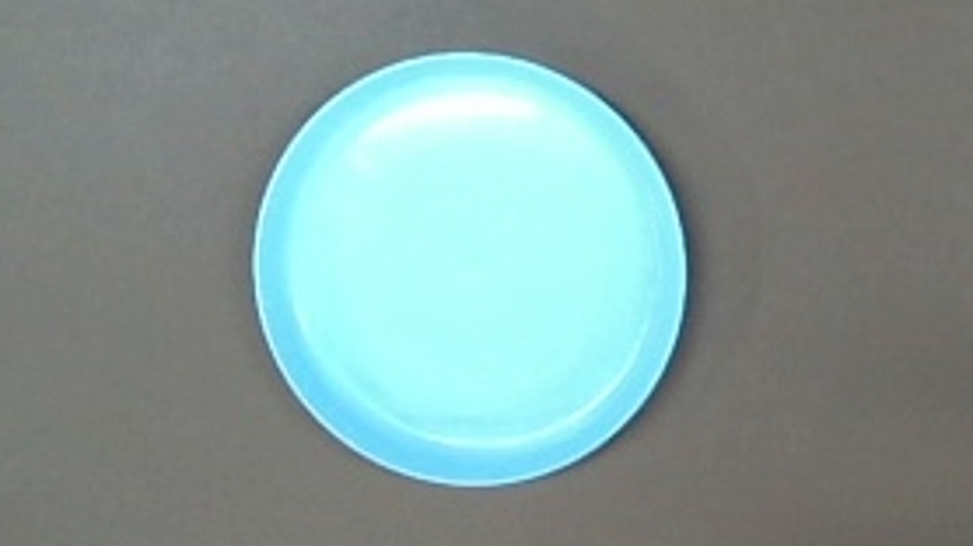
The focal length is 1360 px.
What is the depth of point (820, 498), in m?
0.612
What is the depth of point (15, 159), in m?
0.591
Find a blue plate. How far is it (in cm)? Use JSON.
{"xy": [474, 271], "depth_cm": 59.4}
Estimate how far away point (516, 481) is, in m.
0.612
